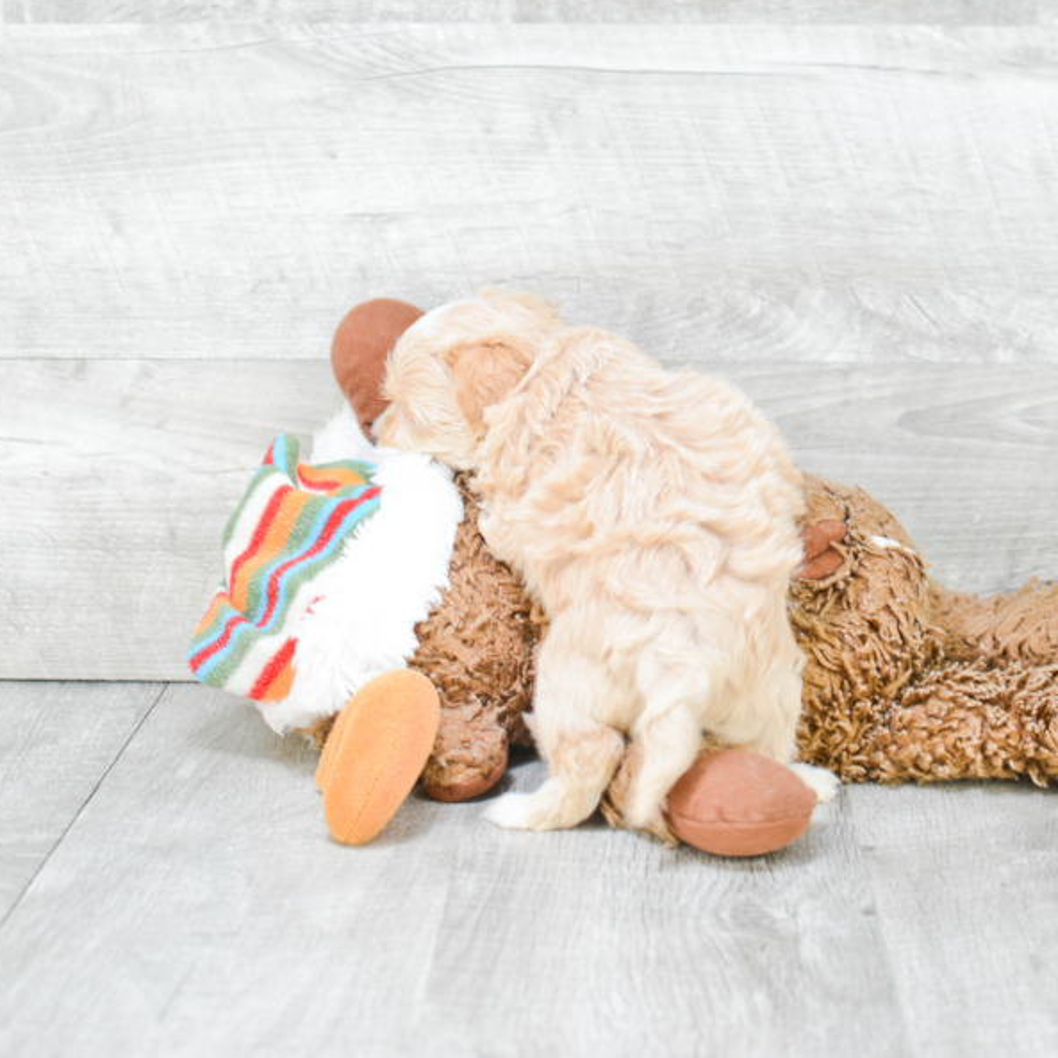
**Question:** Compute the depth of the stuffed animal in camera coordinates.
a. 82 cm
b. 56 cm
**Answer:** a. 82 cm

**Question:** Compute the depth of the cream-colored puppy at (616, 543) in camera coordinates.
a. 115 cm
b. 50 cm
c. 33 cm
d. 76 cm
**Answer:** d. 76 cm

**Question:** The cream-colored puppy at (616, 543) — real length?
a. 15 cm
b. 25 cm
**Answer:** b. 25 cm

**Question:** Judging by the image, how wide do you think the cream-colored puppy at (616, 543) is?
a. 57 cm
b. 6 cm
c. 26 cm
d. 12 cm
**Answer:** d. 12 cm

